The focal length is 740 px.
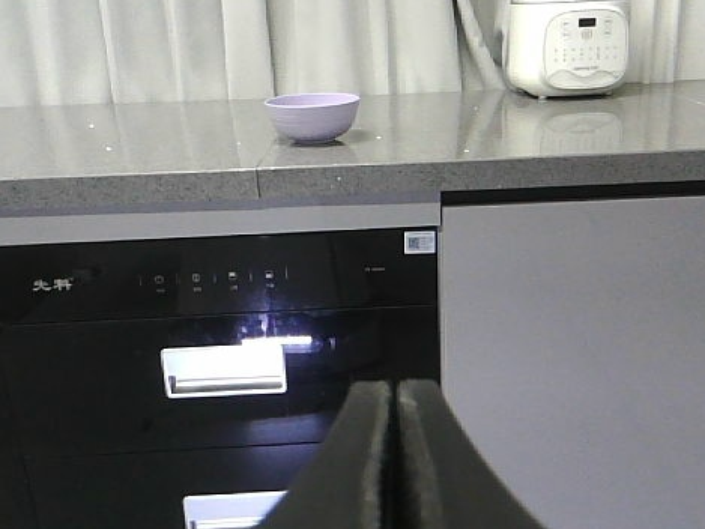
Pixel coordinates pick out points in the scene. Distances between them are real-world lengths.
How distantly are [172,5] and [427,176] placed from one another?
2.621 feet

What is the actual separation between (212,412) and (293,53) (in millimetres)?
773

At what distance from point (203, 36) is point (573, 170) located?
88.2 centimetres

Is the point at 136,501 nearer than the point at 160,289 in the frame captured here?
No

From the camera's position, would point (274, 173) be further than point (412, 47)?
No

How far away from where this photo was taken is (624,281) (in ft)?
3.19

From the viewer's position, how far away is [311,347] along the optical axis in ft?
3.36

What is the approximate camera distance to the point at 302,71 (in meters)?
1.52

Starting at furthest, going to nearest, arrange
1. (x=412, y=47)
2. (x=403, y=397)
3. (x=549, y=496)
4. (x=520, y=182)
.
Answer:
(x=412, y=47), (x=549, y=496), (x=520, y=182), (x=403, y=397)

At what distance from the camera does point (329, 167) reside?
929 mm

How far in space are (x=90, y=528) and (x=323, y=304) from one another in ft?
1.69

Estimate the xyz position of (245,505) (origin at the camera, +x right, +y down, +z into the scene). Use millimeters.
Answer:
(-159, 361, 1142)

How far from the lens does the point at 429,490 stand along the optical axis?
0.09m

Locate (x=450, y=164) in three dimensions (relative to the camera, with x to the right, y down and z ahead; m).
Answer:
(0.122, -0.125, 0.922)

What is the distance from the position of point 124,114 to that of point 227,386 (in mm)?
592

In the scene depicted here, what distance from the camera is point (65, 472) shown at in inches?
44.68

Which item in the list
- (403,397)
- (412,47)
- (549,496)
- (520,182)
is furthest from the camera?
(412,47)

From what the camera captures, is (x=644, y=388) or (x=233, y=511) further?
(x=233, y=511)

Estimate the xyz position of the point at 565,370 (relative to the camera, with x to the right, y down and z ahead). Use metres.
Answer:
(0.295, 0.147, 1.022)

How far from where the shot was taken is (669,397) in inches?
40.65

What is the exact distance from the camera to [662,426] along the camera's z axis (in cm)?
105.0

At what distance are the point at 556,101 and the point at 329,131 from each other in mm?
482

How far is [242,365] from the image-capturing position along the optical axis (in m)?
1.05
